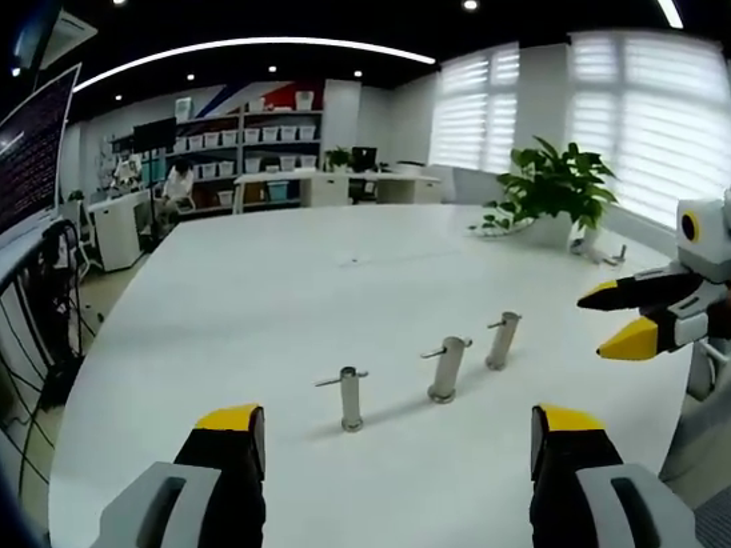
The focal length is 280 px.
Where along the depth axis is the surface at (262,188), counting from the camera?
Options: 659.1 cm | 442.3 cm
442.3 cm
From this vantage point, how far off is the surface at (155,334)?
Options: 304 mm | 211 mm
304 mm
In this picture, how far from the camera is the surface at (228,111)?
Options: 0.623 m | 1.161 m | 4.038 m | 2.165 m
4.038 m
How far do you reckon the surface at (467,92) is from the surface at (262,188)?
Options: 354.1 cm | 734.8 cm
354.1 cm
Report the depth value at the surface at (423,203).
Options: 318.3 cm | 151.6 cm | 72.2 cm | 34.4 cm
318.3 cm
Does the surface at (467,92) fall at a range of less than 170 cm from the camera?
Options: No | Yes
No
